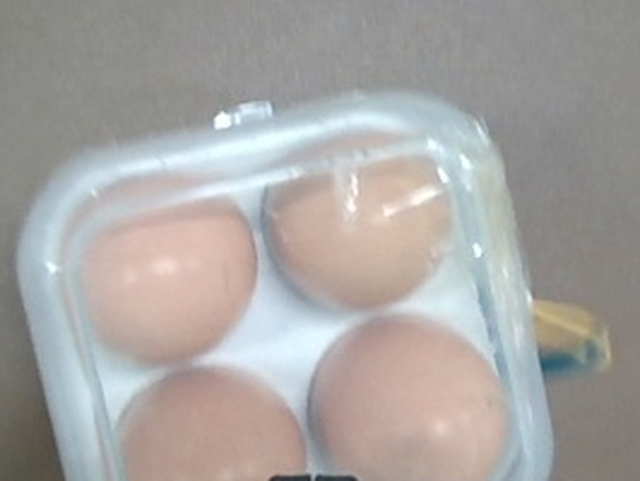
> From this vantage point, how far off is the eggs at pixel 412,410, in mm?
Maybe 201 mm.
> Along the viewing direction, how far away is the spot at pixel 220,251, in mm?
198 mm or so.
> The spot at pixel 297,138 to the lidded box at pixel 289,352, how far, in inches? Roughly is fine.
It's about 2 in.
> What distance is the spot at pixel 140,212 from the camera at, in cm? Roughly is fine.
20 cm.
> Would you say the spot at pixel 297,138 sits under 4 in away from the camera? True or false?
false
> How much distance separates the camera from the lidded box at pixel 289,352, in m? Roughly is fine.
Estimated at 0.21 m.
